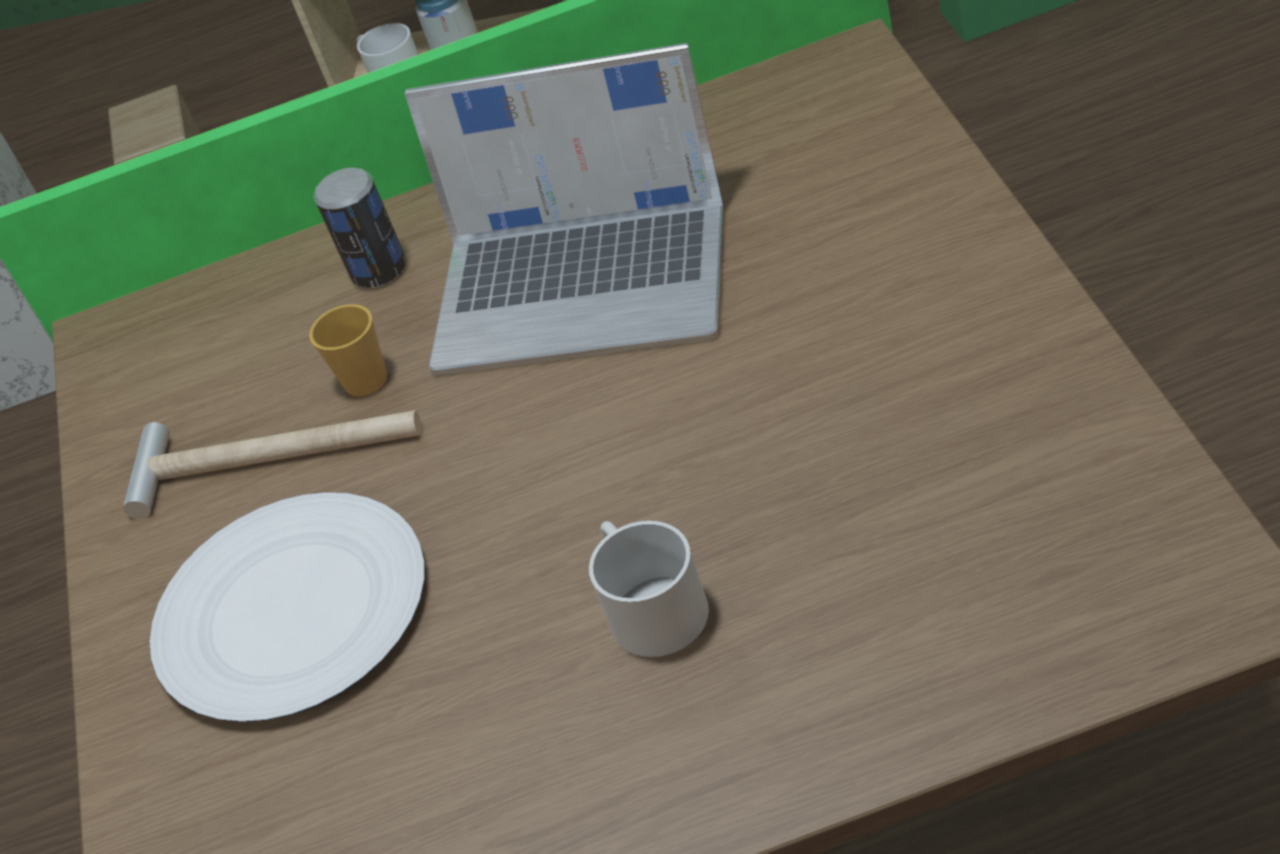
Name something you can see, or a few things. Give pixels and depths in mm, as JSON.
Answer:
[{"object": "can", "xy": [360, 228], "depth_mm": 1956}, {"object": "laptop", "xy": [573, 210], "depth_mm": 1981}]

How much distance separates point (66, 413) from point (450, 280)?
0.441 meters

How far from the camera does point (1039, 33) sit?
3.556m

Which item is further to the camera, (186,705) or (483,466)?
(483,466)

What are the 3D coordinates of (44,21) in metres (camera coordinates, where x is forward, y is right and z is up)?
(4.541, -1.469, 1.000)

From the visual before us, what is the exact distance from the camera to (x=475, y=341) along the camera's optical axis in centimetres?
189.7

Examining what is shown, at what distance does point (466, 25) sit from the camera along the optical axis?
9.464 feet

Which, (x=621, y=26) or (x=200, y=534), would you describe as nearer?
(x=200, y=534)

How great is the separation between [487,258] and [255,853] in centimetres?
72.3

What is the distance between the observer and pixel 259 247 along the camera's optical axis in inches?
83.56

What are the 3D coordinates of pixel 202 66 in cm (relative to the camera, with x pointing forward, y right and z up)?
(421.1, -100.1, 82.5)

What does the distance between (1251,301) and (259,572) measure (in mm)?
1817

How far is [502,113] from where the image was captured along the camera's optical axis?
1.922m

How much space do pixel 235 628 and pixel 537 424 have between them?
34.8 centimetres

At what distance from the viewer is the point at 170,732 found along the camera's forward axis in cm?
164.0

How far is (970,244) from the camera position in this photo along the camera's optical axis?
184.1 centimetres

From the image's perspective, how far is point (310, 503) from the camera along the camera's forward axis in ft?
5.849

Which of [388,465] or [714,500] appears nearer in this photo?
[714,500]
